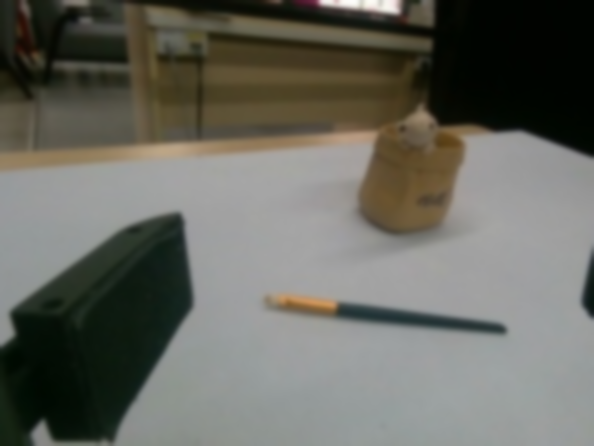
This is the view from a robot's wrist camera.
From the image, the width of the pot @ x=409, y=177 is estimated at 0.072 meters.
